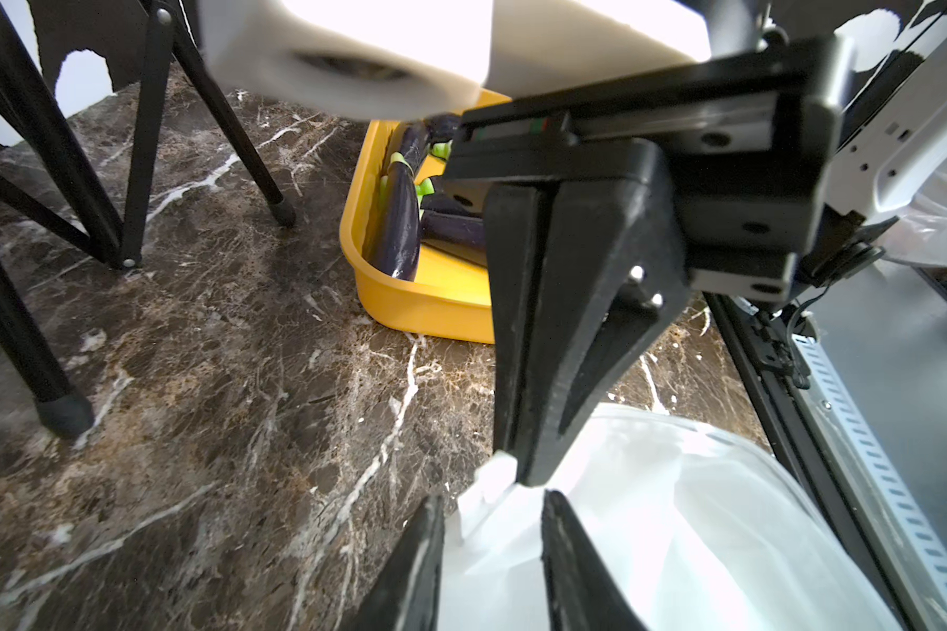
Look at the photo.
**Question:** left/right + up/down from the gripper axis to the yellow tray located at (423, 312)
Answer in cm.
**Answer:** To line the gripper up with the yellow tray located at (423, 312) in its own frame, it should move 4.7 centimetres left and 3.2 centimetres down.

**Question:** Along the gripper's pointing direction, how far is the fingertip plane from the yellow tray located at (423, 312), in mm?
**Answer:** 166 millimetres or so.

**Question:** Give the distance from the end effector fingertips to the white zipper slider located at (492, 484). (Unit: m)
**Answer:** Around 0.009 metres to the white zipper slider located at (492, 484).

